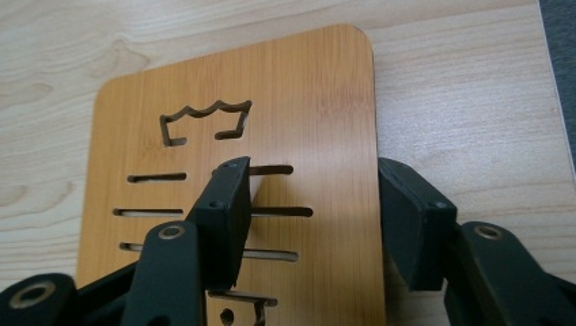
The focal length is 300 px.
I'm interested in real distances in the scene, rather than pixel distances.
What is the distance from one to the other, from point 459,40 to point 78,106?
0.188 m

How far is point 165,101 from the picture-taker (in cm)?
12.5

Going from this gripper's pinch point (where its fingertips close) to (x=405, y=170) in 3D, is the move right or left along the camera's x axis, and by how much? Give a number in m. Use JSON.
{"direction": "right", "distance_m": 0.025}

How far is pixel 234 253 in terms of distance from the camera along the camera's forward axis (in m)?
0.074

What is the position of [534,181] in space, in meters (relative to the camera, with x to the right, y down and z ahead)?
(0.083, 0.006, 0.098)

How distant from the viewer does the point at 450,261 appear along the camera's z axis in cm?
6.6

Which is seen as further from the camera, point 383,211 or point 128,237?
point 128,237

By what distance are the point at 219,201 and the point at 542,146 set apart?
0.107 metres

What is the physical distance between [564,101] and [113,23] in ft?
0.688

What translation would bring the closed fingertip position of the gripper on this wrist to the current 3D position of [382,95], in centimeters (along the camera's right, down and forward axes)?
(2.9, -3.3, 0.4)

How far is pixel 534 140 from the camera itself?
0.328 ft

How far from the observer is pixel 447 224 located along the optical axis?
66 millimetres

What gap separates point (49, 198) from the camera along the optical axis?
0.156 meters

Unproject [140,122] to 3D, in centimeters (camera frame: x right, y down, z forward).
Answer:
(-6.5, -1.7, 12.9)

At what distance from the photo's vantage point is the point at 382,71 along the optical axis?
11.8 cm

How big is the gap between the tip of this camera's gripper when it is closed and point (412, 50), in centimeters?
6.5

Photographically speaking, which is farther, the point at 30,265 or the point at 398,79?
the point at 30,265

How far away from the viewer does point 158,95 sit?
128 mm

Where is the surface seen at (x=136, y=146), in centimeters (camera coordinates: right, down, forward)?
(-6.5, -0.7, 12.7)

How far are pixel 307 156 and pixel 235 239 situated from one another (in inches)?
1.33

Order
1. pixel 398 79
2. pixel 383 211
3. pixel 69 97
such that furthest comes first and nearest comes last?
pixel 69 97, pixel 398 79, pixel 383 211

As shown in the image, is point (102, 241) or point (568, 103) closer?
point (568, 103)

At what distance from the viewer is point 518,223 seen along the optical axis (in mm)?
98

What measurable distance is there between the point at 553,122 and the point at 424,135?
0.040m

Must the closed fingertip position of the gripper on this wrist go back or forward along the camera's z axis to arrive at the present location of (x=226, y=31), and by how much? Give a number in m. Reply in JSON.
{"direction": "forward", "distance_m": 0.029}

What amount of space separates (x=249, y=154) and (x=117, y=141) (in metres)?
0.073

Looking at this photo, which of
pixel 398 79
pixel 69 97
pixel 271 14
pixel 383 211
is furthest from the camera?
pixel 69 97
